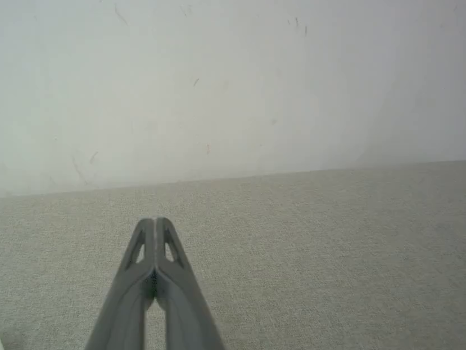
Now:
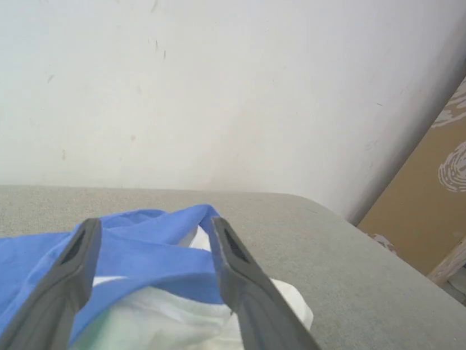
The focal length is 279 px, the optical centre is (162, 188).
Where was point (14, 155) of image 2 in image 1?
[167, 155]
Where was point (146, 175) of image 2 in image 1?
[287, 158]
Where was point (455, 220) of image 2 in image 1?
out of view
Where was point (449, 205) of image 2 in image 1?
out of view
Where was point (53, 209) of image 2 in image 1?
[219, 201]
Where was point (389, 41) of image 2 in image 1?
out of view
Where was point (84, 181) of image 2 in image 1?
[227, 171]
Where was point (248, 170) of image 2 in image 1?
[409, 137]
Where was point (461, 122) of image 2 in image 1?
out of view
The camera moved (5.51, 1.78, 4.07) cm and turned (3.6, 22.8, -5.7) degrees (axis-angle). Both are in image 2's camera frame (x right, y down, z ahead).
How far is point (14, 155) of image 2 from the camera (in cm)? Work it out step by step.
Same point in image 1: (167, 155)
Lens distortion: small
Corrected for the turn = (167, 155) rotated by (-3.6, -22.8, 5.7) degrees = (54, 166)
Disparity in x = 54 - 14 = 40 px
Pixels from centre = 54 - 162 = -108 px
Depth = (focal length * move right - pixels from centre * move ahead) / disparity = (279 * 5.51 - (-108) * 4.07) / 40 = (1537.29 - (-439.56)) / 40 = 1976.85 / 40 = 49.4 cm
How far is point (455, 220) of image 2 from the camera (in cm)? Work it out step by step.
Same point in image 1: out of view, so can't triangulate
Estimated depth ≈ 74.0 cm
